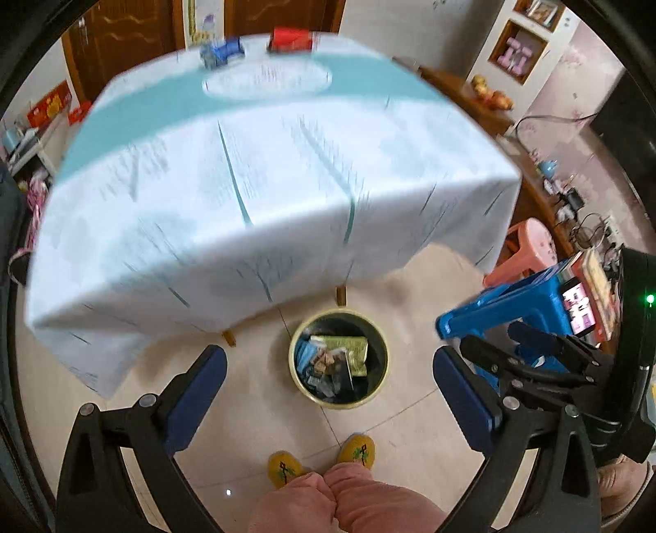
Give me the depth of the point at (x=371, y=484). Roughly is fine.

17 in.

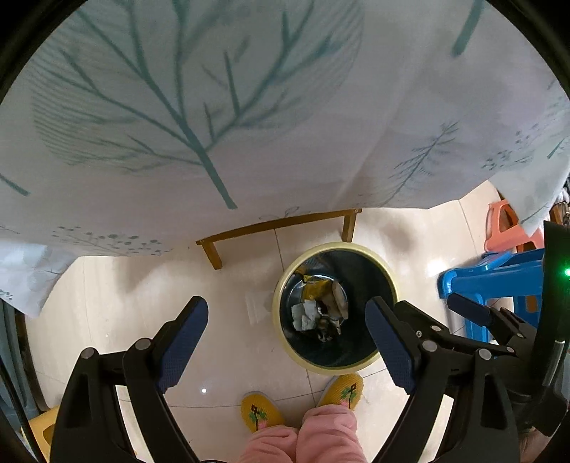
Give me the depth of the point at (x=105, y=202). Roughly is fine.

3 in.

